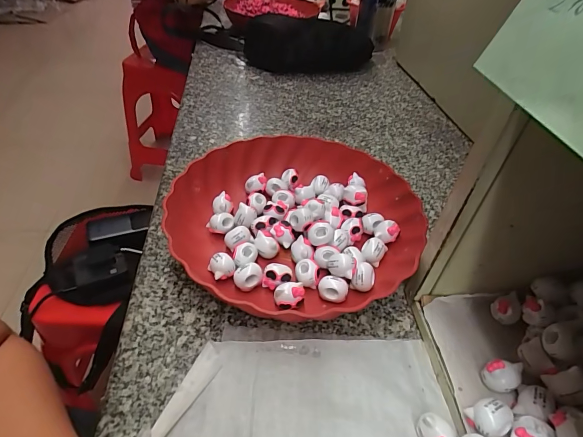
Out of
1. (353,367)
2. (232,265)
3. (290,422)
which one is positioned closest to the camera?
(290,422)

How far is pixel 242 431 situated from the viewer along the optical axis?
0.778ft

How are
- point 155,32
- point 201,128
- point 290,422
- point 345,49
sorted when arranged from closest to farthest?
point 290,422
point 201,128
point 345,49
point 155,32

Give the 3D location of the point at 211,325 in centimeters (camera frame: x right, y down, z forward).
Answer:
(-6.7, 8.9, 29.8)

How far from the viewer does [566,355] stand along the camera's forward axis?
248mm

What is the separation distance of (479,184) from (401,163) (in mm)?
286

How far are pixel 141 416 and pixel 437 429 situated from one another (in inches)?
7.74

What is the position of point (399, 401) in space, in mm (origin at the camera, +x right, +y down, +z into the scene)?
(78, 132, 258)

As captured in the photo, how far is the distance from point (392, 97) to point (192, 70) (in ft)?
1.301

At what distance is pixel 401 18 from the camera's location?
907mm

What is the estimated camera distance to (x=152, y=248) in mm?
357

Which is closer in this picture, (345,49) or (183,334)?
(183,334)

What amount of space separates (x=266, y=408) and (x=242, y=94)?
1.753 ft

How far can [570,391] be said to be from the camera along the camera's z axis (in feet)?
0.765

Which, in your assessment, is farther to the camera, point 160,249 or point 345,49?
point 345,49

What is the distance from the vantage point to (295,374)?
268 millimetres

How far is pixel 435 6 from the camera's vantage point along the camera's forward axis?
81.2 cm

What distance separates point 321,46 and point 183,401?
67.6 cm

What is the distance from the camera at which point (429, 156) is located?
0.517 metres

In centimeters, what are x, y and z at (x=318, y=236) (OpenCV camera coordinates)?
(2.5, 1.7, 33.7)

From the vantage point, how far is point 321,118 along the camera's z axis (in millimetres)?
586

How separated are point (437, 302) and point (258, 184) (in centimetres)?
22.7

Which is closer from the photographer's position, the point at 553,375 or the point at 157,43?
the point at 553,375
